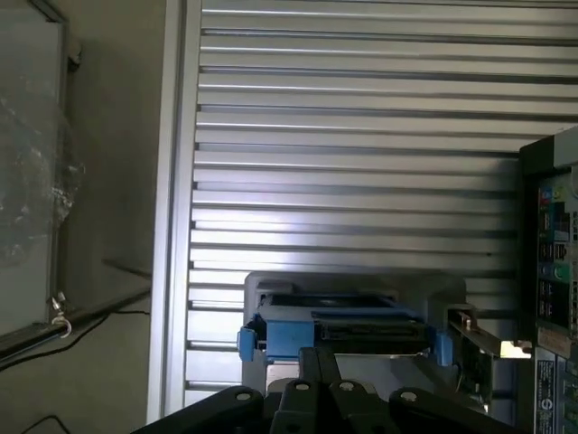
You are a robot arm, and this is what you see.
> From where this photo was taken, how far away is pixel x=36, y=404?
120 centimeters
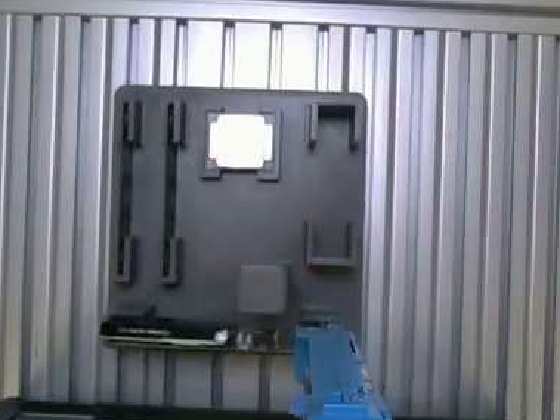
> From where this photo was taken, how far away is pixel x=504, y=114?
48 centimeters
